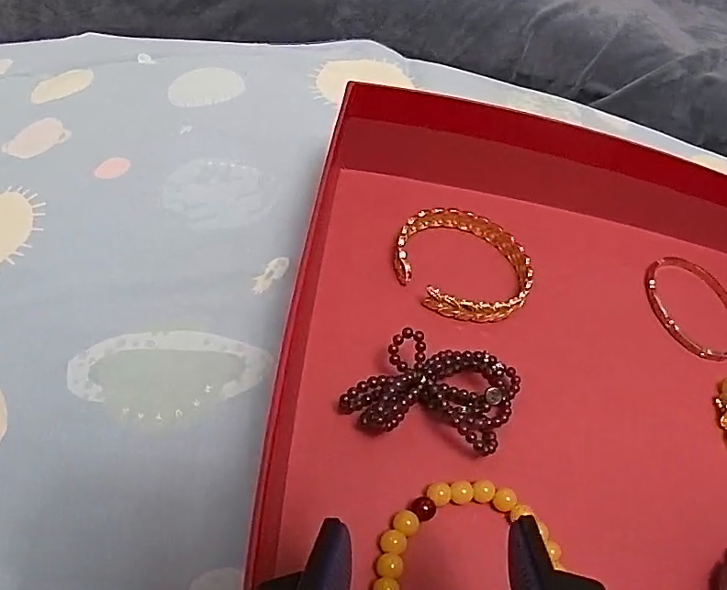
**Question:** What depth would a depth sensor at the camera report for pixel (699, 324) in metres?
**Answer:** The depth is 0.233 meters.

**Question:** Pixel (119, 107) is further than pixel (219, 453) by how much in metres?
**Answer:** I'd say 0.126 meters.

**Question:** Say the depth of pixel (44, 453). [metres]
**Answer:** 0.159 meters or so.

**Question:** How far into the scene is pixel (591, 440), counting from the camera in metres?
**Answer:** Depth: 0.185 meters.

**Question:** Depth reading at pixel (475, 443) in metres?
**Answer:** I'd estimate 0.174 meters.

**Question:** depth from camera for pixel (13, 484)
[metres]
**Answer:** About 0.151 meters.

**Question:** Distance from pixel (475, 443) to pixel (699, 324) in metres?
**Answer:** Straight line: 0.140 meters.

